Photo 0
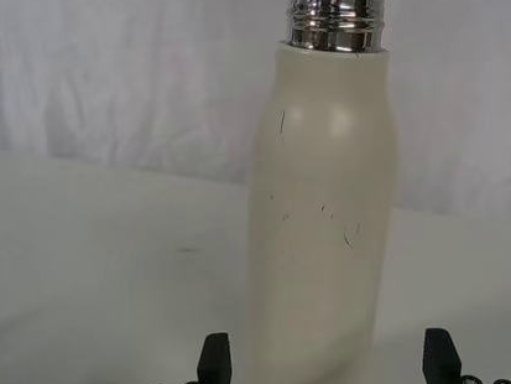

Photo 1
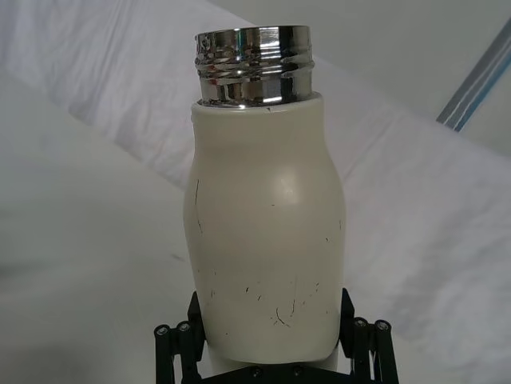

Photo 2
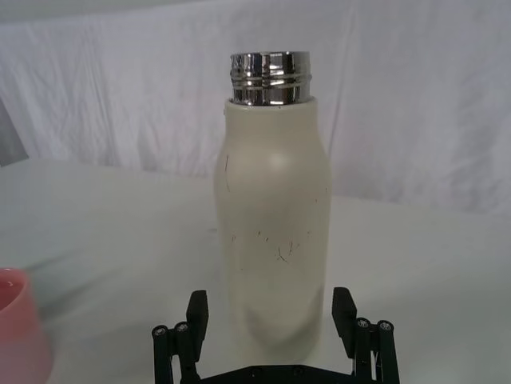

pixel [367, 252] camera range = 380 millimetres
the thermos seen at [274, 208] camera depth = 166 millimetres
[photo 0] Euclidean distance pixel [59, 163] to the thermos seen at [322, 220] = 543 millimetres
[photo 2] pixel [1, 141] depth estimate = 883 millimetres
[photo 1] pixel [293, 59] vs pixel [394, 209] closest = pixel [293, 59]
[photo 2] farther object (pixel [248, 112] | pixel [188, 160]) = pixel [188, 160]
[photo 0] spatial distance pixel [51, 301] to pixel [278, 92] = 275 millimetres
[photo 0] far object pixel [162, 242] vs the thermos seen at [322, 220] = pixel [162, 242]
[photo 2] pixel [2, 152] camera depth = 897 millimetres
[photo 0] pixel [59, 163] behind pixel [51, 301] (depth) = 275 millimetres
